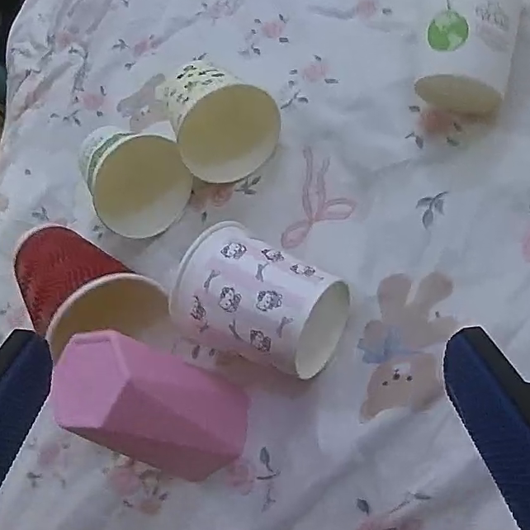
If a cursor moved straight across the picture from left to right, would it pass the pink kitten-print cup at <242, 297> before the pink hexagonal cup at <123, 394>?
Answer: no
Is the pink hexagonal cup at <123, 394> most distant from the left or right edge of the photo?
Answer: right
